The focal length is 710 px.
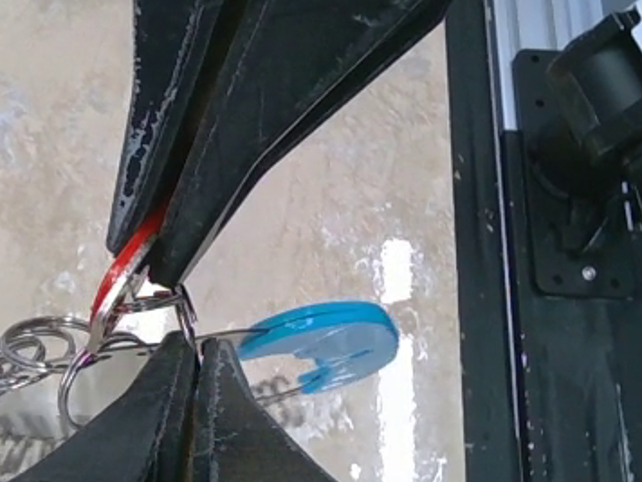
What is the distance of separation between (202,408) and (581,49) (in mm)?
395

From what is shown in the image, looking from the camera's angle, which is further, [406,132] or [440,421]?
[406,132]

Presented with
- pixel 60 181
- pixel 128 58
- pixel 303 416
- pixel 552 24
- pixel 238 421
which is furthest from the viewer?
pixel 552 24

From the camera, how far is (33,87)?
52.4 centimetres

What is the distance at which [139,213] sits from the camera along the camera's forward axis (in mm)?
120

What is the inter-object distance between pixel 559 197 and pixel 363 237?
145 millimetres

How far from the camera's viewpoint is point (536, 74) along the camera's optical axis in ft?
1.87

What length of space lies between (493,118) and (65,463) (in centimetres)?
52.9

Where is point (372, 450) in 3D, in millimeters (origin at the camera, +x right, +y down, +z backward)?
(32, 136, -465)

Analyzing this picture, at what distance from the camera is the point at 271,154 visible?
0.11 metres

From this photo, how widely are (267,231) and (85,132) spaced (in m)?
0.16

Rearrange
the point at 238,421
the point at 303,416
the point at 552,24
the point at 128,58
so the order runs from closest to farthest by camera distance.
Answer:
1. the point at 238,421
2. the point at 303,416
3. the point at 128,58
4. the point at 552,24

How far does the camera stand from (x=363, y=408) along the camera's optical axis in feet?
1.55

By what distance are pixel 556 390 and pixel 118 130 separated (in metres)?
0.36

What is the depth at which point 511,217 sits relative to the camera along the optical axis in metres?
0.53

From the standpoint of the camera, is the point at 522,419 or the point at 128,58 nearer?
the point at 522,419

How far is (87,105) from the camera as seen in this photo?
0.52 m

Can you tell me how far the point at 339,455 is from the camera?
1.513ft

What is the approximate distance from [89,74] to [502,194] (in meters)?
0.33

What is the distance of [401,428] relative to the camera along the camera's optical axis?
472mm

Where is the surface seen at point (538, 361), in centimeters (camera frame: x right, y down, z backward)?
(14.6, 8.2, -49.7)

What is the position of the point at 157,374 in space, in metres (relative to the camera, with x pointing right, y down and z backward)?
(-0.027, 0.022, -0.114)
